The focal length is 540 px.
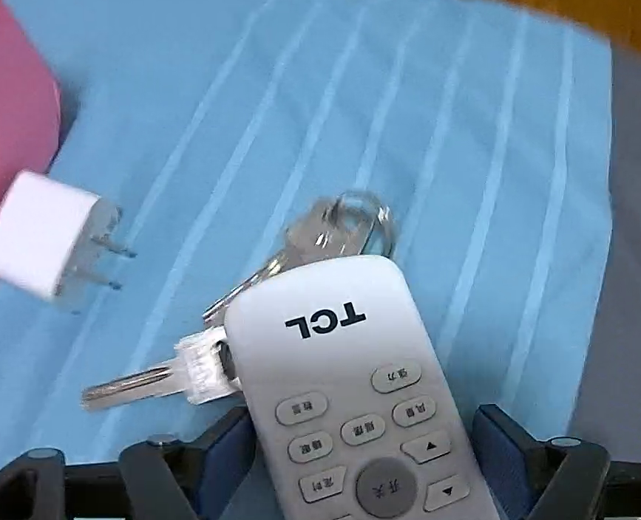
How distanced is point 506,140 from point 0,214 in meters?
0.180

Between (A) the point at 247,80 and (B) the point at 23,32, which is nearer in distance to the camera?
(B) the point at 23,32

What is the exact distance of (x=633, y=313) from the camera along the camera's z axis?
15.4cm

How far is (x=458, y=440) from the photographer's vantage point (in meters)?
0.119

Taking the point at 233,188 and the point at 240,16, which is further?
the point at 240,16

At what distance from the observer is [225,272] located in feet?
0.575

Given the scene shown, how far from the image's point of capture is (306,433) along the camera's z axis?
12.1 cm

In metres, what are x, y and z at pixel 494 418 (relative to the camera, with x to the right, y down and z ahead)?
(0.038, 0.035, 0.115)

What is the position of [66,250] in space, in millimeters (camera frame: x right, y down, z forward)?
(-82, -4, 165)

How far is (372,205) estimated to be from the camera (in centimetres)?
17.7

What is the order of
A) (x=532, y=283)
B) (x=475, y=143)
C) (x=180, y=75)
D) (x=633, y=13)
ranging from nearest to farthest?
(x=532, y=283), (x=475, y=143), (x=180, y=75), (x=633, y=13)

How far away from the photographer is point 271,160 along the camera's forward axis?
7.52 inches

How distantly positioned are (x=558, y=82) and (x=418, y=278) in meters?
0.105

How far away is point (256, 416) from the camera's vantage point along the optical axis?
0.402 ft

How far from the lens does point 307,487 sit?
117 mm

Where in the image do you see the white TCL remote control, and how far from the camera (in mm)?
[362,411], 122 mm

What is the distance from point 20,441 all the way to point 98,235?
0.075 m

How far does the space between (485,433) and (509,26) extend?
0.581 ft
